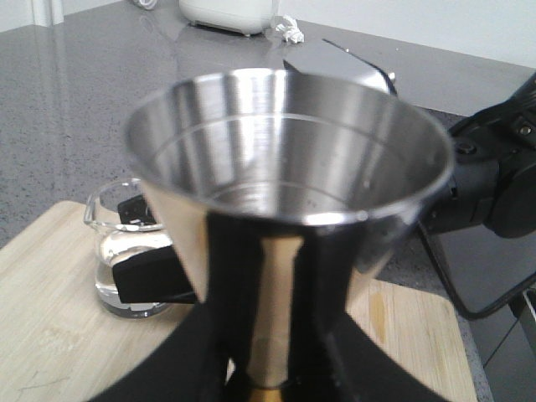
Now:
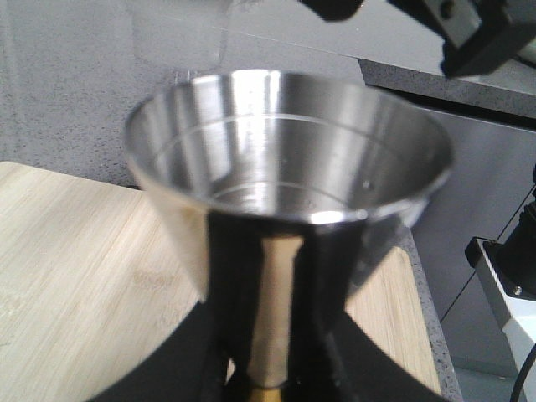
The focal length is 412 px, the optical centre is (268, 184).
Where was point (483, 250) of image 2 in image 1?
[527, 300]
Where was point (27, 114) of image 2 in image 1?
[84, 154]
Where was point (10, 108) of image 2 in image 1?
[69, 149]
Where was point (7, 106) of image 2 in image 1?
[66, 147]
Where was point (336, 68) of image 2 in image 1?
hidden
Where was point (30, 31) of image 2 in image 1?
[87, 76]
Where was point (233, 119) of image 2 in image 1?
moved
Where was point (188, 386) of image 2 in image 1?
on the gripper
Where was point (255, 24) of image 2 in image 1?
hidden
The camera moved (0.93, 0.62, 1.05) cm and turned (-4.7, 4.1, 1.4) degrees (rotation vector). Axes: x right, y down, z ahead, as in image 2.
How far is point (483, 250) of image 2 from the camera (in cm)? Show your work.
In image 1: (527, 300)
Lens distortion: small
Without the rotation = (527, 300) rotated by (4.7, -4.1, -1.4) degrees = (486, 255)
Disparity in y = 255 − 250 = 5 px, too small to triangulate
Depth ≈ 45.9 cm
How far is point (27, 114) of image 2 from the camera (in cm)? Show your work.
In image 1: (84, 154)
Lens distortion: small
Without the rotation = (84, 154) rotated by (4.7, -4.1, -1.4) degrees = (44, 123)
Disparity in x = 44 − 27 = 17 px
Pixels from centre = 44 − 268 = -224 px
Depth = (focal length × move right − pixels from centre × move ahead) ÷ disparity = (412 × 0.93 − (-224) × 1.05) ÷ 17 = (383.16 − (-235.2)) ÷ 17 = 618.36 ÷ 17 = 36.4 cm
